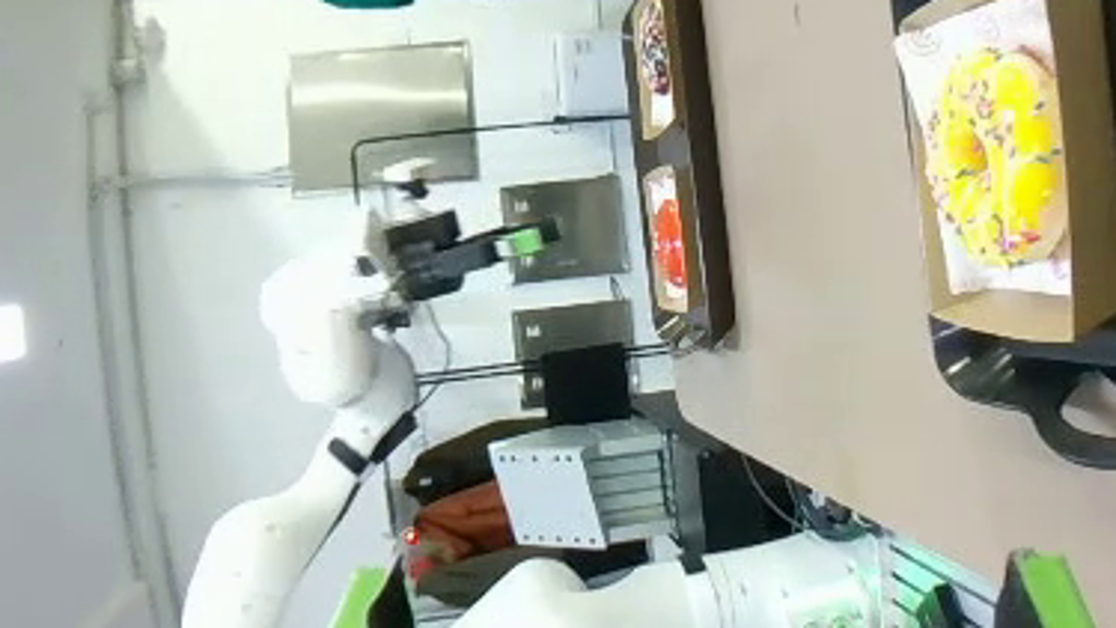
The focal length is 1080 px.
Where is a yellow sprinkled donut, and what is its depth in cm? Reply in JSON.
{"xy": [995, 162], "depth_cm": 43.0}
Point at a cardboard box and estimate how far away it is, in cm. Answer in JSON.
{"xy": [1075, 7], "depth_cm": 38.6}
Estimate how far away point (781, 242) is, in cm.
84.3
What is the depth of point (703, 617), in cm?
110.1
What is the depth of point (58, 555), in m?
2.992
